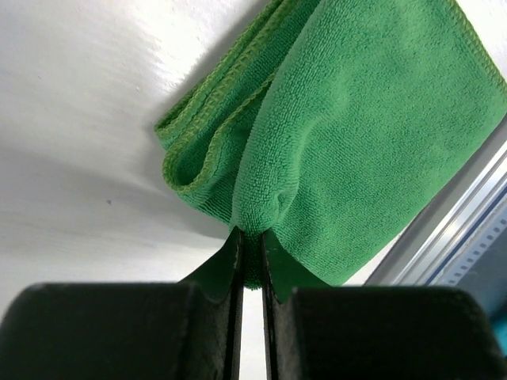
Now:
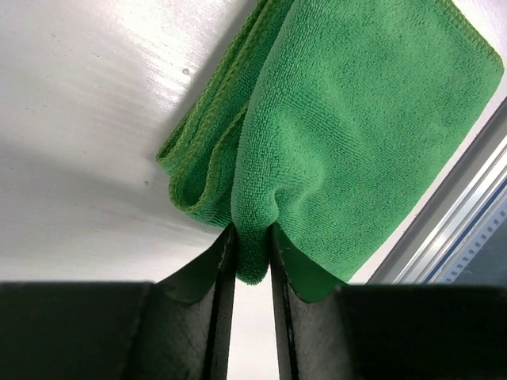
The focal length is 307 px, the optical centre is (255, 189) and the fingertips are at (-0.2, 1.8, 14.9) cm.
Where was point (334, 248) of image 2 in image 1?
[323, 263]
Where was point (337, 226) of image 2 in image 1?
[329, 240]
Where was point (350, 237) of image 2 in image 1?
[340, 252]
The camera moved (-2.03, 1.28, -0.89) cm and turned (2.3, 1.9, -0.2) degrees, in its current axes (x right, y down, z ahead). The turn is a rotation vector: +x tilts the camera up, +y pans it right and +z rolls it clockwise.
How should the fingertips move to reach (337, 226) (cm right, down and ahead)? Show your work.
In image 1: (329, 240)
Lens distortion: small
Corrected for the turn = (329, 240) rotated by (-2.3, -1.9, 0.2) degrees = (319, 253)
Disparity in y = 253 - 226 = 27 px
Pixels from centre = 253 - 189 = 64 px
Depth = (focal length * move down - pixels from centre * move ahead) / disparity = (307 * 1.28 - 64 * (-0.89)) / 27 = (392.96 - (-56.96)) / 27 = 449.92 / 27 = 16.7 cm
Right of the camera = (x - centre x) * depth / focal length = (337 - 255) * 16.7 / 307 = 4.5 cm
Down from the camera = (y - centre y) * depth / focal length = (226 - 189) * 16.7 / 307 = 2.0 cm
Offset = (right, down, depth) - fingertips = (4.5, 2.0, 16.7) - (-0.2, 1.8, 14.9) = (4.7, 0.2, 1.8) cm
Between the fingers? maybe
